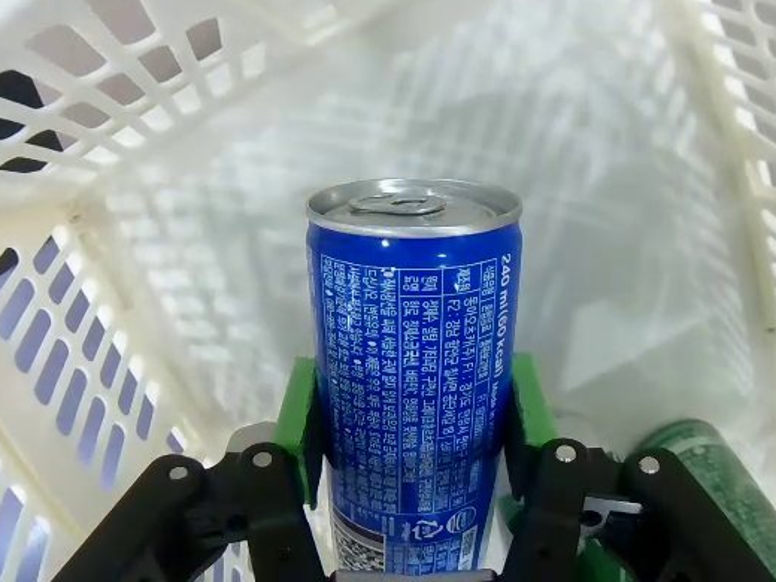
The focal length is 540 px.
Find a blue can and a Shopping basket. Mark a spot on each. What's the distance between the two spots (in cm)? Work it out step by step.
Blue can: pixel (415, 369), depth ~ 10.9 cm
Shopping basket: pixel (78, 61), depth ~ 8.2 cm
Offset across the image ~ 8.3 cm
Depth offset = 10.9 - 8.2 = 2.7 cm
Straight-line distance = sqrt(offset across the image**2 + depth offset**2) = sqrt(8.3**2 + 2.7**2) = 8.7 cm
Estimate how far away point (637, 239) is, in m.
0.182
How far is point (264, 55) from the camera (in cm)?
15.6
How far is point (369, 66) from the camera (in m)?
0.173
